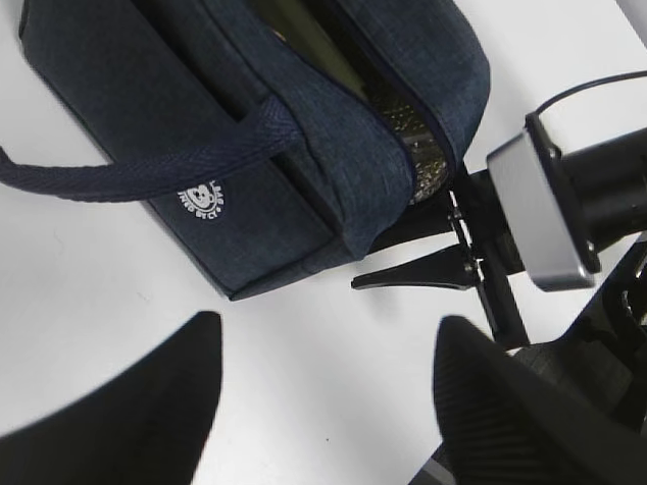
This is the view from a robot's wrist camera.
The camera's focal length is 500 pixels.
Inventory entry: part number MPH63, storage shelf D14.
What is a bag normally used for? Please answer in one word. Carrying
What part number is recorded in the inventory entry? The recorded part number is MPH63.
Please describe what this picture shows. A dark blue fabric bag with a strap lies on a white surface beside a black robotic hand with a grey metallic part, while two blurry dark gripper fingers appear at the bottom edge.
Report the depth value at the point at <303, 35>. Report lengths in cm. Roughly is fine. Leave out the unit. 30
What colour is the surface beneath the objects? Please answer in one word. White
